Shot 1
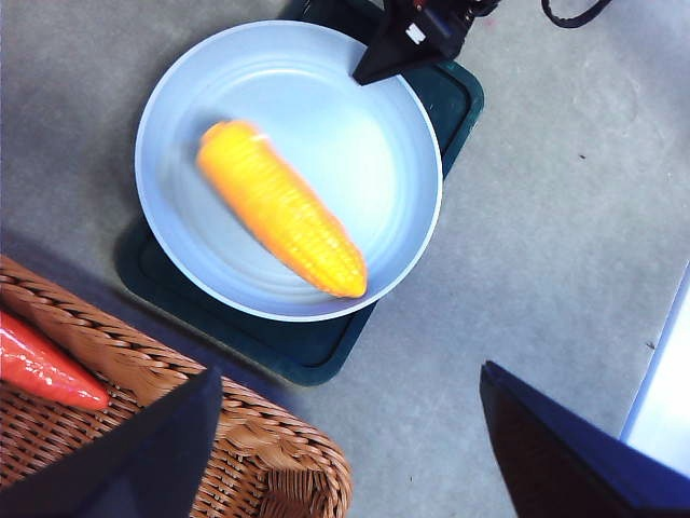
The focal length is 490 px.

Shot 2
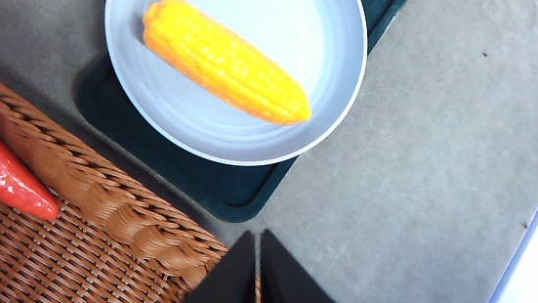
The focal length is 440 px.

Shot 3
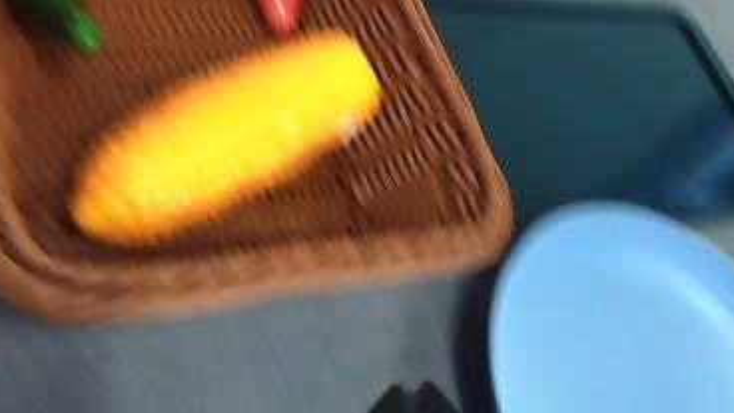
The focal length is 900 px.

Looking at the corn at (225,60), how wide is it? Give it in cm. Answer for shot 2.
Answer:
4.7
